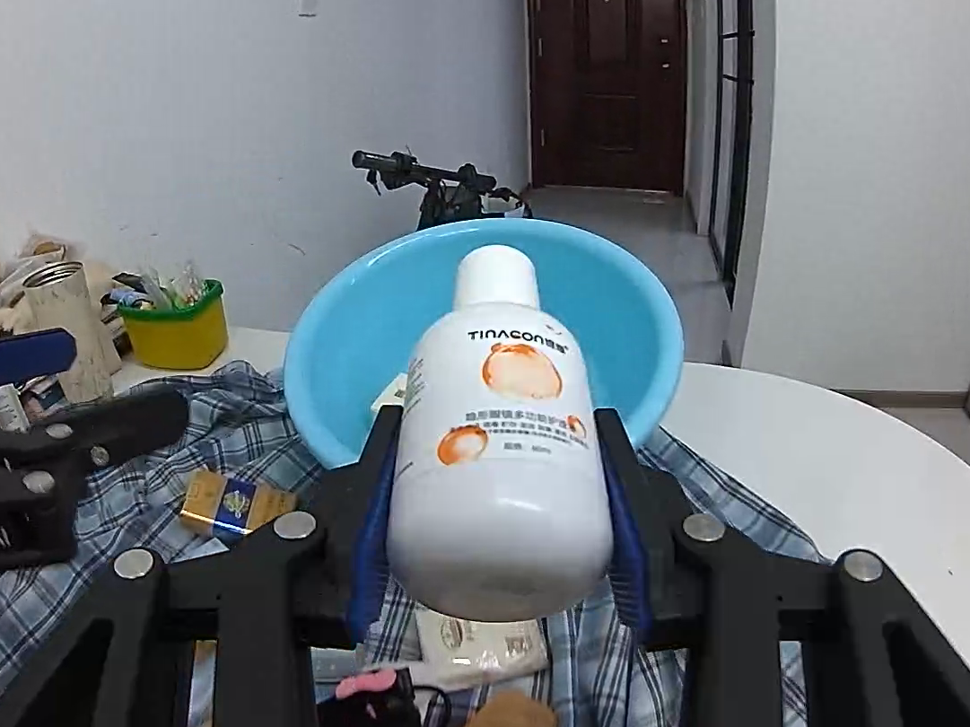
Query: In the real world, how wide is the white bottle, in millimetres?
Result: 34 mm.
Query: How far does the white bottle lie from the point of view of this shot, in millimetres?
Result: 76 mm.
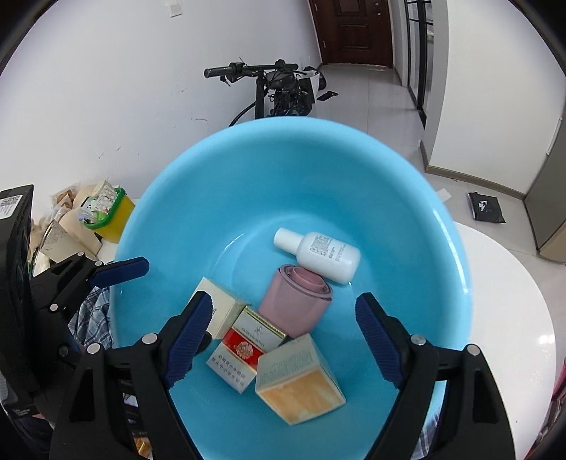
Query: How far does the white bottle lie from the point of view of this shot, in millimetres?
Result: 191 mm.
